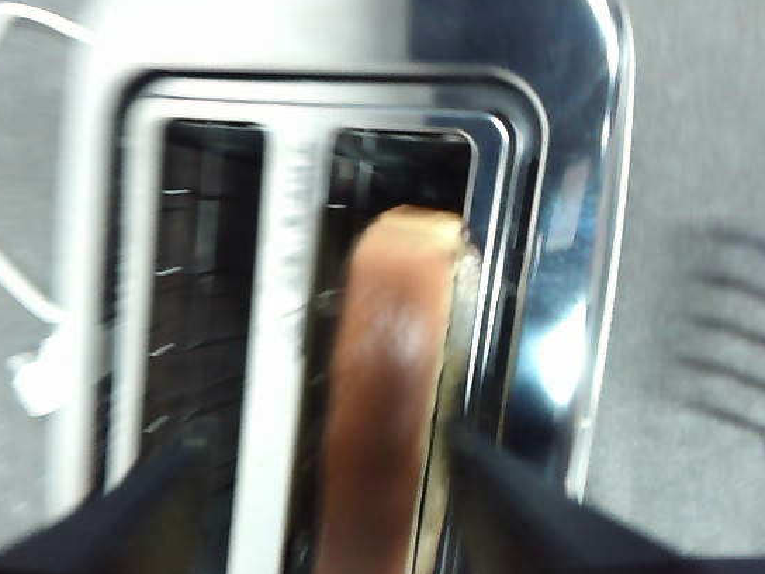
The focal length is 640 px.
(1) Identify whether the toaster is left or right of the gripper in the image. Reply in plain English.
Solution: Confirmed: left.
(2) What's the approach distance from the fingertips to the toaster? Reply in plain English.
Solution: Looks like 68 millimeters.
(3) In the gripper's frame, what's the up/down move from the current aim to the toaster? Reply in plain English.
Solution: Moving 61 millimeters up aligns it.
